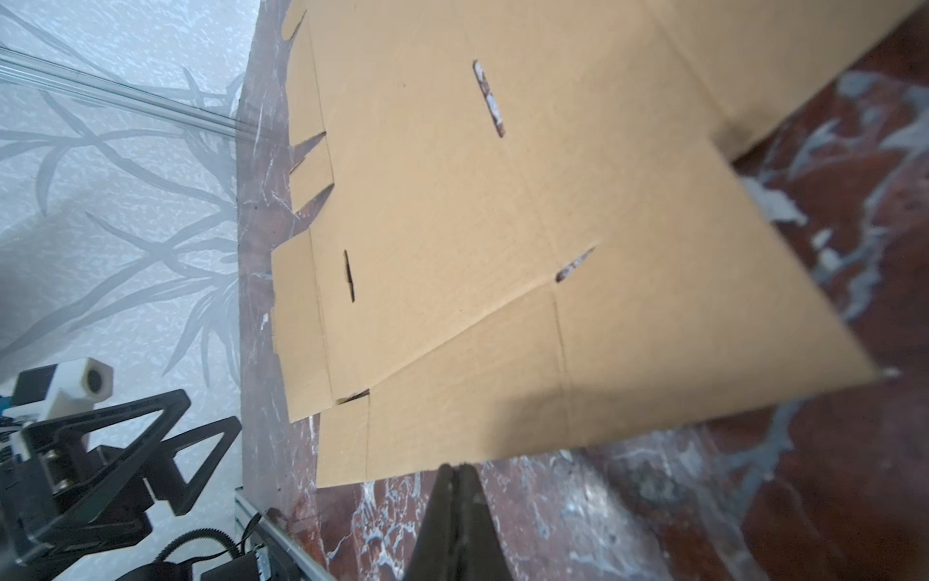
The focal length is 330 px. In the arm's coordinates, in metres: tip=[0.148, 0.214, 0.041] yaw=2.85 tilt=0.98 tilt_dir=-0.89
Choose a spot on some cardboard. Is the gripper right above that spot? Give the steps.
Cardboard: pixel (495, 361)
Where the gripper would land: (522, 450)
Offset right in the image ≈ -0.012 m
Offset up in the image ≈ 0.028 m
Image right, in the arm's axes = (cos(yaw), sin(yaw)) = (cos(2.85), sin(2.85)) = (-0.958, 0.287)
Image up, in the arm's axes = (-sin(yaw), cos(yaw)) = (-0.287, -0.958)
Move = offset right × image right + offset up × image up = -0.012 × (-0.958, 0.287) + 0.028 × (-0.287, -0.958) = (0.003, -0.030) m
Goal = tip + move = (0.148, 0.214) + (0.003, -0.030) = (0.151, 0.184) m
Distance to move = √(0.003² + (-0.030)²) = 0.030 m
Lined up (within 0.02 m)? 0.030 ≥ 0.02, so no
